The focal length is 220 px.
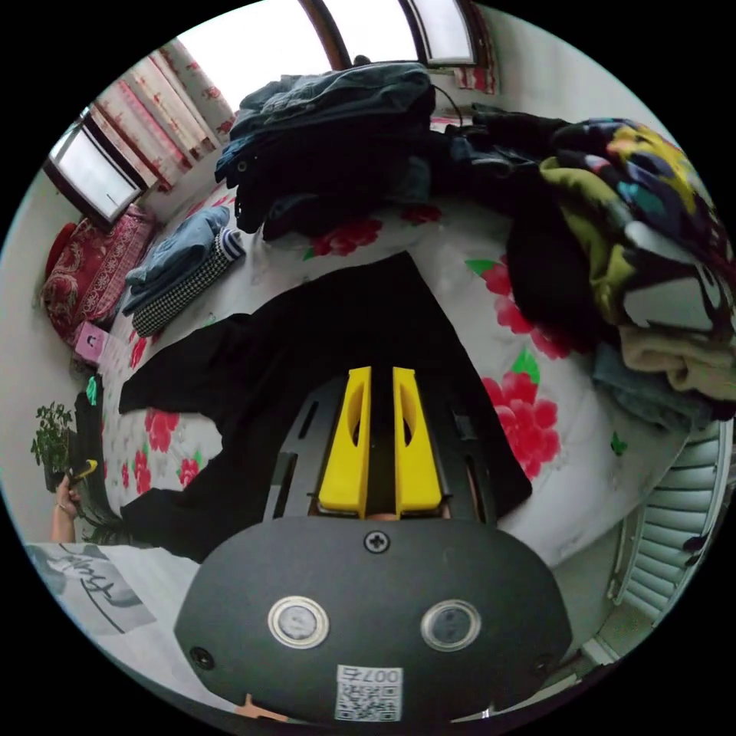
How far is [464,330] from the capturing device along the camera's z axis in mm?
289

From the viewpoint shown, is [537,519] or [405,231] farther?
[405,231]

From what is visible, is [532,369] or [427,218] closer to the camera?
[532,369]

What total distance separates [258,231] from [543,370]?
73.1 cm

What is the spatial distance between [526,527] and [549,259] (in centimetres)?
37.7

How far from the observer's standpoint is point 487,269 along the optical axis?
0.311 metres

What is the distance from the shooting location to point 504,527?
0.200 meters

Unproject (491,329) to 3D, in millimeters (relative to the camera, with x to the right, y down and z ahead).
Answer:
(177, -70, 280)

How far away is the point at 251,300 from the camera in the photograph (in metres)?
0.404

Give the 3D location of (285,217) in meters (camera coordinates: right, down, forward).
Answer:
(-0.191, -0.363, 0.390)

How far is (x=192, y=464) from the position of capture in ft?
1.070

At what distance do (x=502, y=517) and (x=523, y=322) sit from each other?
27.3 centimetres

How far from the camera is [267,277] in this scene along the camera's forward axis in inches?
16.27

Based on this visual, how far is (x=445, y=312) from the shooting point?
30.3 centimetres

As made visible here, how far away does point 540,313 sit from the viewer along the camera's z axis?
0.257 meters

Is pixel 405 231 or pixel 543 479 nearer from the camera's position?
pixel 543 479

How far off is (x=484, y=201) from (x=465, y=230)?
142 mm

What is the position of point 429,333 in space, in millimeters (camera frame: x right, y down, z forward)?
(84, -62, 293)

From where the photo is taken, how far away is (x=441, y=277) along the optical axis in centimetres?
32.3

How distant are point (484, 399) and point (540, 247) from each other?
265 mm

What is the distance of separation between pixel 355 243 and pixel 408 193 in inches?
5.70
